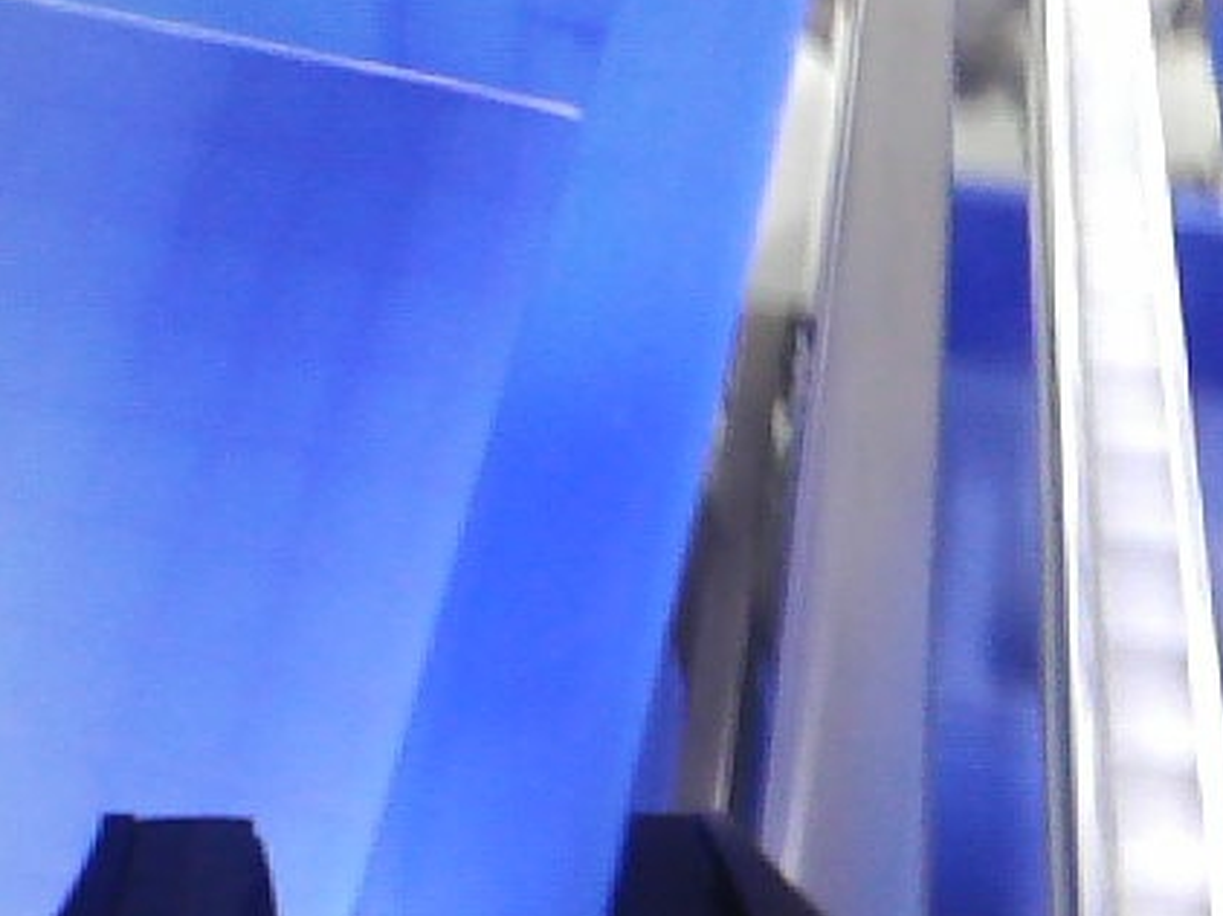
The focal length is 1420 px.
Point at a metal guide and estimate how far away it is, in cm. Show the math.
Pixel: (870, 453)
Edge pixels: (799, 428), (938, 433)
Span in the image = sqrt((938 - 799)^2 + (433 - 428)^2) = 139 px
Physical span: about 3.7 cm
Distance = focal length * physical span / span in the image = 1420 * 3.7 / 139 = 37.8 cm
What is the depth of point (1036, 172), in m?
0.510
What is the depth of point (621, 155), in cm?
17.3
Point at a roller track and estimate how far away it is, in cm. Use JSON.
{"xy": [1137, 598], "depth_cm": 41.0}
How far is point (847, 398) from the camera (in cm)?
40.2
